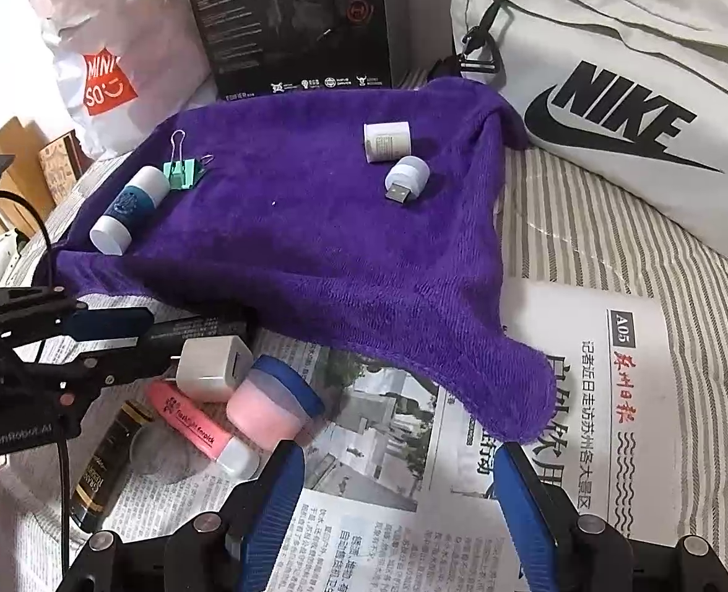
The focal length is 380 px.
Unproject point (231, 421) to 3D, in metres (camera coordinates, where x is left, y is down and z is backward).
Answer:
(0.059, 0.053, -0.154)

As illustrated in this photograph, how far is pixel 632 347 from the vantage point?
0.149 m

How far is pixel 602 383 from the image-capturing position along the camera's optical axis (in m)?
0.145

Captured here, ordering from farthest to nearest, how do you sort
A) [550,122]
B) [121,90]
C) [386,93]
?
[121,90] → [386,93] → [550,122]

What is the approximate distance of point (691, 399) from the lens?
5.23 inches

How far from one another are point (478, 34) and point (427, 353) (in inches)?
9.01

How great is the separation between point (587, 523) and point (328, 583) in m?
0.104

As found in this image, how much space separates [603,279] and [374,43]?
0.985 feet

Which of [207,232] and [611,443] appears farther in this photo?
[207,232]

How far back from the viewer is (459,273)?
151 mm

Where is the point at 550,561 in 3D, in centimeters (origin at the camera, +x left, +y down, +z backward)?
(-3.8, 5.3, -5.7)

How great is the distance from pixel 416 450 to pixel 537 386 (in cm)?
5.6

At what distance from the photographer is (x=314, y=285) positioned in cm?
16.0

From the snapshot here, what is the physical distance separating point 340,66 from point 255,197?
0.190 meters

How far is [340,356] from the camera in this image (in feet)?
0.592

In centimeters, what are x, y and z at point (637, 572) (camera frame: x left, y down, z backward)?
(-5.7, 5.6, -4.8)

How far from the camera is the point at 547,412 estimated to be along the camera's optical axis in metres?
0.127

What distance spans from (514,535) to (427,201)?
19.5 cm

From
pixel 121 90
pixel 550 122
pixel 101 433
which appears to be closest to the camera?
pixel 101 433

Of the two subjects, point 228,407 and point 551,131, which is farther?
point 551,131

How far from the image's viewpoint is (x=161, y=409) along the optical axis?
165 mm

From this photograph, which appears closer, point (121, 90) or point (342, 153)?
point (342, 153)

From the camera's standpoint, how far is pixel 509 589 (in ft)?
0.335
